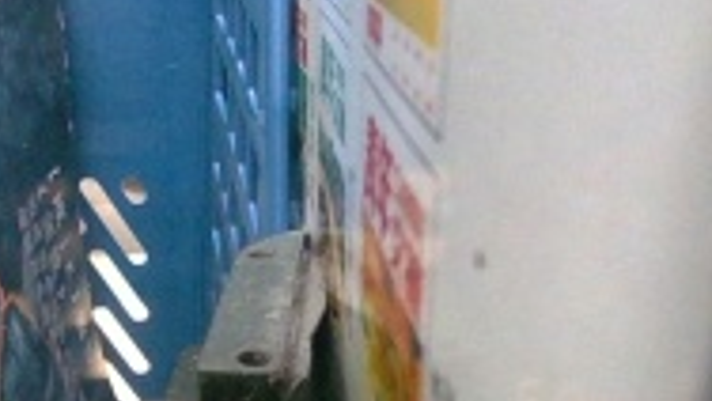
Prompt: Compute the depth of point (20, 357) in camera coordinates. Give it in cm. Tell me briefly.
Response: It's about 16.1 cm away.

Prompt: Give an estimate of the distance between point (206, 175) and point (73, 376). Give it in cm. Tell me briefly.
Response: 6.4 cm or so.

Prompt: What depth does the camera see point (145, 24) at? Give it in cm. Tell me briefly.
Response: Roughly 20.6 cm from the viewpoint.

